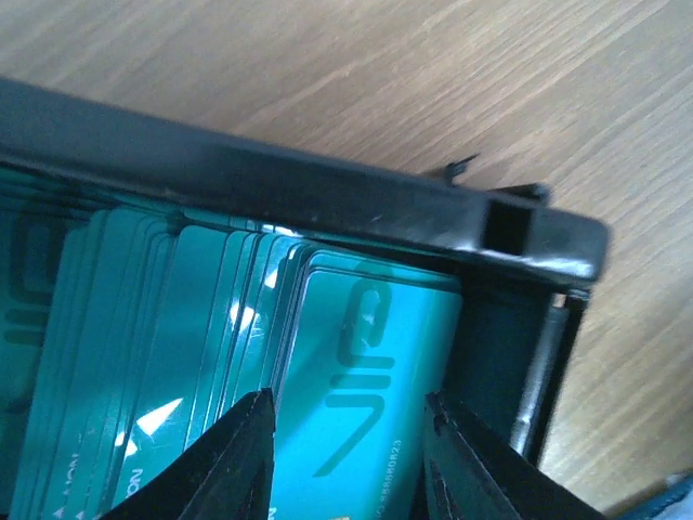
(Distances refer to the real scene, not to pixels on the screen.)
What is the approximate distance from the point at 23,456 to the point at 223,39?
12.5cm

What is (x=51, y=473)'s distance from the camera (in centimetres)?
10.9

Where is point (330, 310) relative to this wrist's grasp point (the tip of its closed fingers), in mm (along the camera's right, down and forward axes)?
(-5, -22, 19)

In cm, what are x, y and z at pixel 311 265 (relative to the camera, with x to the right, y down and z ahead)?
(-0.9, 0.0, 11.1)

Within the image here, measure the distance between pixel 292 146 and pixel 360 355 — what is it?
6.5cm

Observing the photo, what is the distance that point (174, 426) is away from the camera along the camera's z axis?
11.1 cm

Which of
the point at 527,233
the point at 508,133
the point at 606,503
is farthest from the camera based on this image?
the point at 606,503

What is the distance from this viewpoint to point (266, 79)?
0.126 meters

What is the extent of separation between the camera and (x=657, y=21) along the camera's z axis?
0.143m

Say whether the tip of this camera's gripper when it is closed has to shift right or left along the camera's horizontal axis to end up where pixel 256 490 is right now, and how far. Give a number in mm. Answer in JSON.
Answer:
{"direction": "left", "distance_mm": 19}

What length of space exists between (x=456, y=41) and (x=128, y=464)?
155 millimetres

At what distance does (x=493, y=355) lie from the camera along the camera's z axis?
0.362 feet

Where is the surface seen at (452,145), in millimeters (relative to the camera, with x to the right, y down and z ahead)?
(35, -38, 137)

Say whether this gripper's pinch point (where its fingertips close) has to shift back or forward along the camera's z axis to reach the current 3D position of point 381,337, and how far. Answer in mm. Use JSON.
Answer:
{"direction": "forward", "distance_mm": 23}

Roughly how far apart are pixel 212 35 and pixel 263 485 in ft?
0.395

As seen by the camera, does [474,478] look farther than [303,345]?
No

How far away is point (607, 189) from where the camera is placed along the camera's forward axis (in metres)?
0.147

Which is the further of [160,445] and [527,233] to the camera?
[160,445]

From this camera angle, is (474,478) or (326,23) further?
(326,23)

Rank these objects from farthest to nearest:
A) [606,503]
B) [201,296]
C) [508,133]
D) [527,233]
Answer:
[606,503]
[508,133]
[201,296]
[527,233]

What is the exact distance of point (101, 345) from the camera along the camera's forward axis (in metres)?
0.106

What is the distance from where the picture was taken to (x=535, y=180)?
0.468 feet

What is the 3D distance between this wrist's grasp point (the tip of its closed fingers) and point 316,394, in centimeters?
2.1

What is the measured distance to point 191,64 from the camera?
4.80 inches

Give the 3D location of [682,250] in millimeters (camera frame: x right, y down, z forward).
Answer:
(125, -5, 155)

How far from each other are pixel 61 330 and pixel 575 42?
0.175 metres

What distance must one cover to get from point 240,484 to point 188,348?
0.043m
